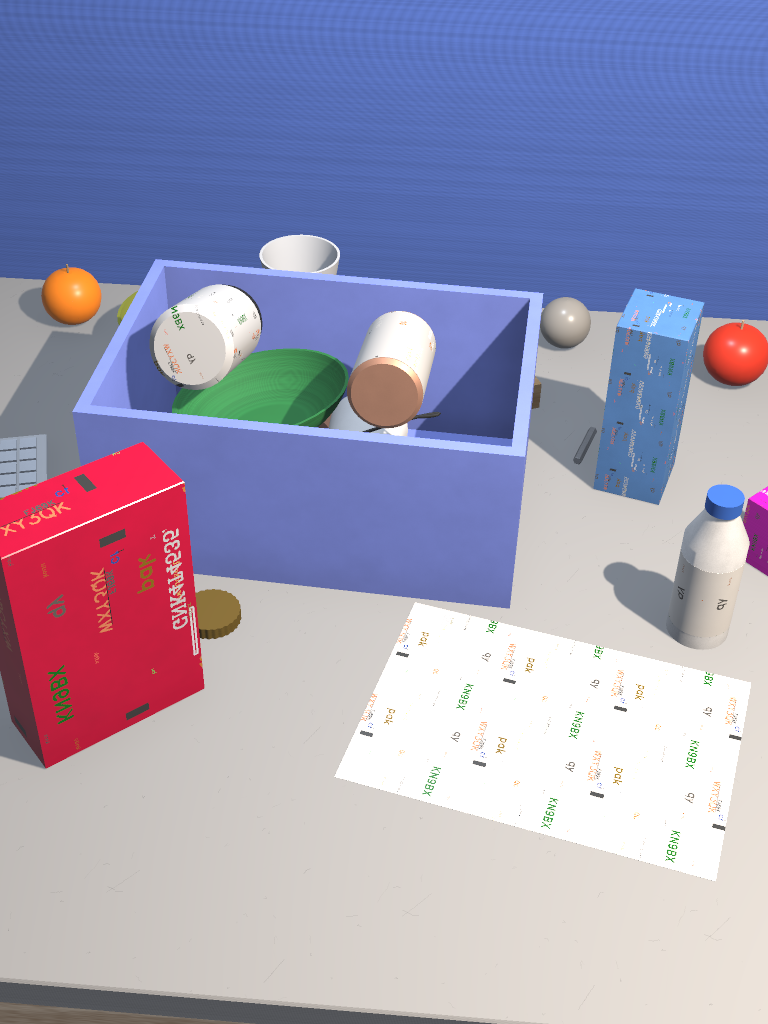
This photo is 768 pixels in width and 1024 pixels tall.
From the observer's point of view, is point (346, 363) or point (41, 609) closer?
point (41, 609)

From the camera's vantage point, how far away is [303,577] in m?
1.254

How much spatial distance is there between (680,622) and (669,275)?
2.724 ft

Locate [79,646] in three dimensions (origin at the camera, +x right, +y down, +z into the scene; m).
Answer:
(-0.228, 0.101, 1.044)

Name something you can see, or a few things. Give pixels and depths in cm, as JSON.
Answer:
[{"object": "jar", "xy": [205, 336], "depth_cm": 121.9}]

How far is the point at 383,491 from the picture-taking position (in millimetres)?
1178

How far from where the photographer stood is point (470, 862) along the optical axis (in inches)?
40.64

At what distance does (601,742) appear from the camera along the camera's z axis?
3.685 feet

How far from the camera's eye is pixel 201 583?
1.261 meters

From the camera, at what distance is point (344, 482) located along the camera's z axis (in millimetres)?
1178

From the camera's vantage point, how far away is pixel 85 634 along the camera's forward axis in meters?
1.041

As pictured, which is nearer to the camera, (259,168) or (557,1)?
(557,1)

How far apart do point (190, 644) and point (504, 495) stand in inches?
11.23

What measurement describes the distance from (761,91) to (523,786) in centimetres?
104.0

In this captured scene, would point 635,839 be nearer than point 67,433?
Yes

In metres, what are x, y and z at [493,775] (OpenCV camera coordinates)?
(0.086, 0.207, 1.095)

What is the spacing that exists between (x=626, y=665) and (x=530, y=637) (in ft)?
0.281

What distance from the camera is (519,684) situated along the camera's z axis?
46.10 inches
